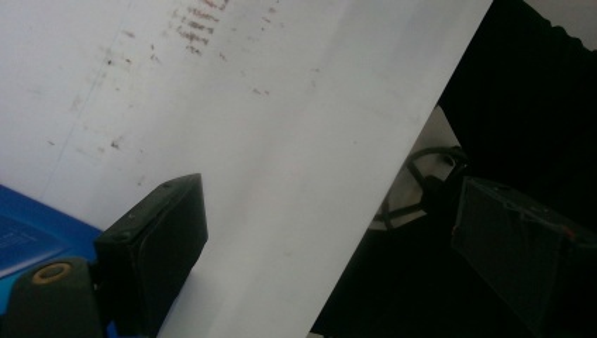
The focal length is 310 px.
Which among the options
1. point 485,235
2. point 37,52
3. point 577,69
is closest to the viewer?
point 485,235

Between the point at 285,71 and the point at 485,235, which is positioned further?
the point at 285,71

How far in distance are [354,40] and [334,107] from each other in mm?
67

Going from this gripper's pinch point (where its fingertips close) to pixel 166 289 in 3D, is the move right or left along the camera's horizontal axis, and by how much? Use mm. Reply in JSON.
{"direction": "left", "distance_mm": 42}

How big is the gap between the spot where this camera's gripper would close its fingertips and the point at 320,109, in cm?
19.7

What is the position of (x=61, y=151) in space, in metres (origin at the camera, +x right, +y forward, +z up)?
(-0.225, 0.287, 0.017)

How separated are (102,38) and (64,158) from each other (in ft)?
0.39

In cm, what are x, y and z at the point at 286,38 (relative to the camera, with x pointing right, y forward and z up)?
(-1.2, 29.0, 12.4)

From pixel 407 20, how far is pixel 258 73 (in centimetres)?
15.4

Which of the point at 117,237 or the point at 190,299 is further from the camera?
the point at 190,299

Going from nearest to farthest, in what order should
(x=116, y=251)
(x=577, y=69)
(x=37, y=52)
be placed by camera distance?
(x=116, y=251), (x=37, y=52), (x=577, y=69)

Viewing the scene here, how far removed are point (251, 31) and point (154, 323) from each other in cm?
27.4

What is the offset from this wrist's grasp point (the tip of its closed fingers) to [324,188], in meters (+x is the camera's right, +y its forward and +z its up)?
(0.016, 0.194, -0.011)

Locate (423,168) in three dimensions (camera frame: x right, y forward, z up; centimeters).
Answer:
(38.2, 94.0, 0.4)

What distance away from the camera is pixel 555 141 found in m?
0.40

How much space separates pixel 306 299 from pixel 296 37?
0.26 meters

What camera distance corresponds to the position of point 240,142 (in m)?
0.30

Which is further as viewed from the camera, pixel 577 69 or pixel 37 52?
pixel 577 69

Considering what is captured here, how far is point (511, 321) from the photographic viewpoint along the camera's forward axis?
39.6 centimetres

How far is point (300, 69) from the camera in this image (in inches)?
11.56

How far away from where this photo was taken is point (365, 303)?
0.43m

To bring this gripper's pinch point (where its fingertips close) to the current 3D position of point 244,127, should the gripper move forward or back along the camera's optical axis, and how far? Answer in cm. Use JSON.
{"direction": "forward", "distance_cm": 18.2}

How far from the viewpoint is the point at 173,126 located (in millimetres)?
291

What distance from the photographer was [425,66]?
0.30m

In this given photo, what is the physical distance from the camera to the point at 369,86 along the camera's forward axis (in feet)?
0.98

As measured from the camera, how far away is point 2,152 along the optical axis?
0.28 meters

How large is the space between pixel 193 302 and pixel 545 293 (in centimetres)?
31.5
